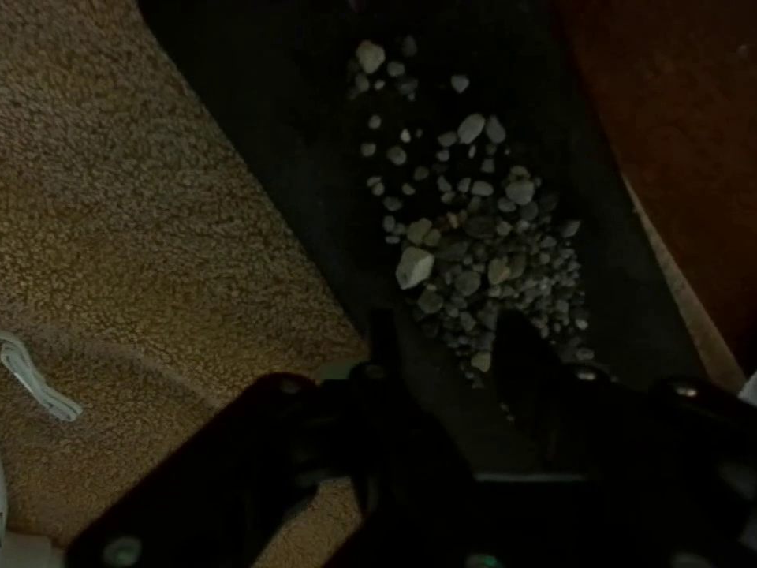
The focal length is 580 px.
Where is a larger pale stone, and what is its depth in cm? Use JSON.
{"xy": [415, 268], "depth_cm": 20.1}
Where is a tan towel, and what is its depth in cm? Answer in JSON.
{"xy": [64, 237], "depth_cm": 21.9}
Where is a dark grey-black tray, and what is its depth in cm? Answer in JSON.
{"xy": [317, 158], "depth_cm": 19.1}
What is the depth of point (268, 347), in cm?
22.9
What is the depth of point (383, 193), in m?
0.195
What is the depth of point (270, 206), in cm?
20.8
